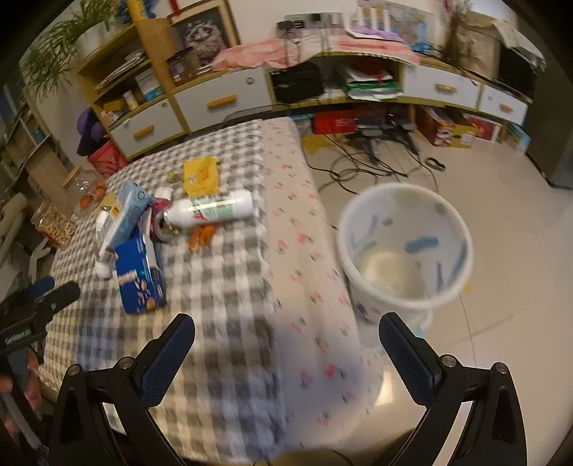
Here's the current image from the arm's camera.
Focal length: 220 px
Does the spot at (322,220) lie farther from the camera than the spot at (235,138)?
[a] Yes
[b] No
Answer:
[b] No
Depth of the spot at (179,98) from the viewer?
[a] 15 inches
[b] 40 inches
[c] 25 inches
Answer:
[c] 25 inches
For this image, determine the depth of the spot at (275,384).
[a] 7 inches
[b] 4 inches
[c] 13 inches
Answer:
[a] 7 inches
